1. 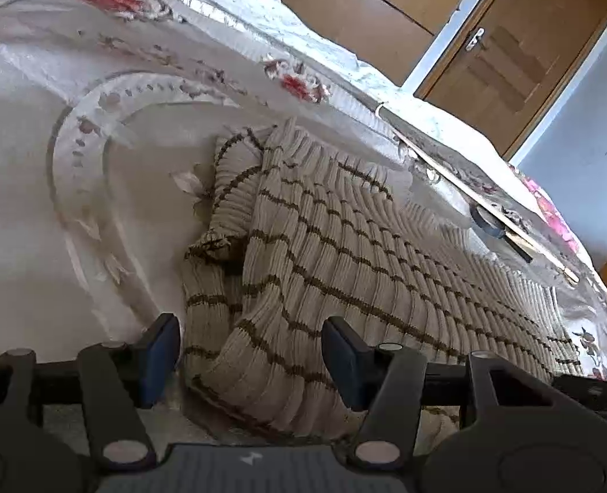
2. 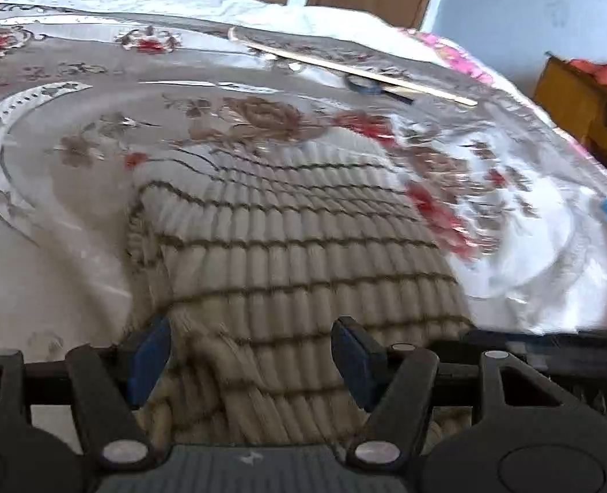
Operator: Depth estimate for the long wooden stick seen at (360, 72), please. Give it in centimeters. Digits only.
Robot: 69.1
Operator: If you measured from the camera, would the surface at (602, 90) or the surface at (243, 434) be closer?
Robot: surface at (243, 434)
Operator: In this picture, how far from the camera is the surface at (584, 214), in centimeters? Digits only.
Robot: 50.6
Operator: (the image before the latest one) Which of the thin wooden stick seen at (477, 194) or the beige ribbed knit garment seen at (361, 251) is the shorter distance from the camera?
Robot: beige ribbed knit garment
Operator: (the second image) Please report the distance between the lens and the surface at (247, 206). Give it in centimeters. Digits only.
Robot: 22.5
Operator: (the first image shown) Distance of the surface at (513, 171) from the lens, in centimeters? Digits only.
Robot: 115.7
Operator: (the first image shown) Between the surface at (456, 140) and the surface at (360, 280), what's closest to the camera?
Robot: surface at (360, 280)
